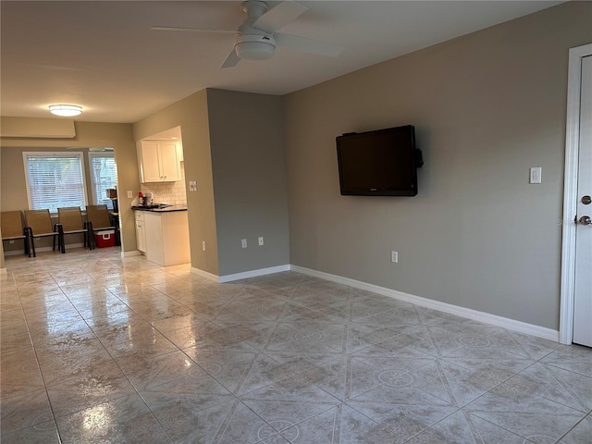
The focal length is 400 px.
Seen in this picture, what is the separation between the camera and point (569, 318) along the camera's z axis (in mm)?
2824

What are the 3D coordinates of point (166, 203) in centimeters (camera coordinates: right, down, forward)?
(-239, -33, 729)

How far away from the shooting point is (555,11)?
271 cm

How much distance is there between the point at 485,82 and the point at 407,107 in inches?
29.7

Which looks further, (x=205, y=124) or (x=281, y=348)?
(x=205, y=124)

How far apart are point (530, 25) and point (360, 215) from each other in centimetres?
226

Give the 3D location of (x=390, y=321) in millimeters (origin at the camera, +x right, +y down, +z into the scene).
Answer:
(827, 868, 3457)

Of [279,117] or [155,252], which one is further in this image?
[155,252]

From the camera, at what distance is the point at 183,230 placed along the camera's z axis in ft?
20.5

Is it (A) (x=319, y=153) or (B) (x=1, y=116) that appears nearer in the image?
(A) (x=319, y=153)

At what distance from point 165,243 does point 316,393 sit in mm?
4381

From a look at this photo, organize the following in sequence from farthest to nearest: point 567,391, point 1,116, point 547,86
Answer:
1. point 1,116
2. point 547,86
3. point 567,391

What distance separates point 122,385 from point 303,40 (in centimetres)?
251

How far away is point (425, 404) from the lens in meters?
2.19

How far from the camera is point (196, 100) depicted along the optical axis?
4.96 meters

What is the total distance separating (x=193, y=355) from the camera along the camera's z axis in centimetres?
292

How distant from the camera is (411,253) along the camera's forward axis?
3.88 metres

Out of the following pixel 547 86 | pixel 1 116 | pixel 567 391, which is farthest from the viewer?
pixel 1 116

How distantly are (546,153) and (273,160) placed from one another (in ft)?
10.7

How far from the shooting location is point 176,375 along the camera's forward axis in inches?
104

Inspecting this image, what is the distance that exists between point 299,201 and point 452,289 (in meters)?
2.38

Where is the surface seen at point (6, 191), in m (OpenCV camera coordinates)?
(-5.73, -0.61, 7.85)

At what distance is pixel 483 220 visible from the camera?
3.25m
